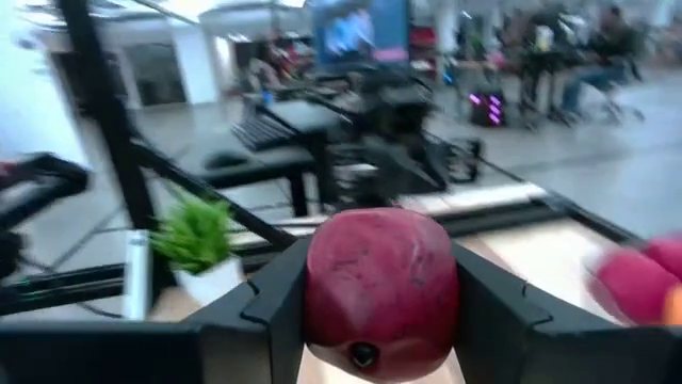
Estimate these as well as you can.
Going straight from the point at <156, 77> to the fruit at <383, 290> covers 5.90 metres.
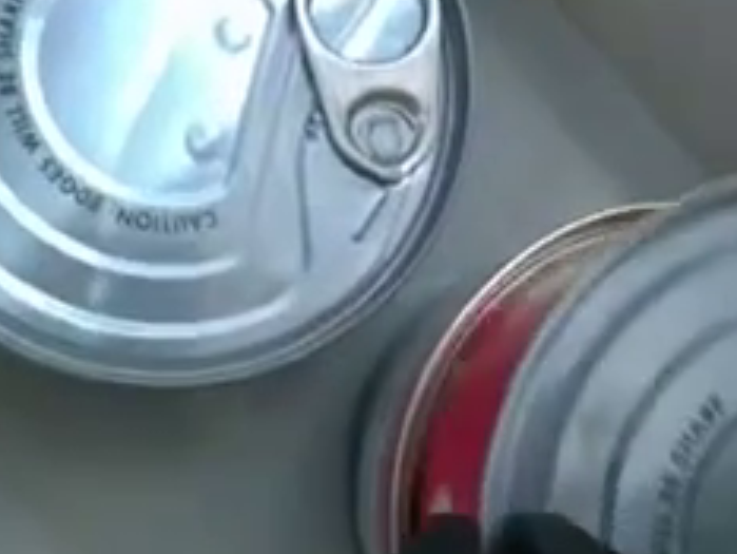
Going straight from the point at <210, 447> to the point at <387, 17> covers 0.08 metres.
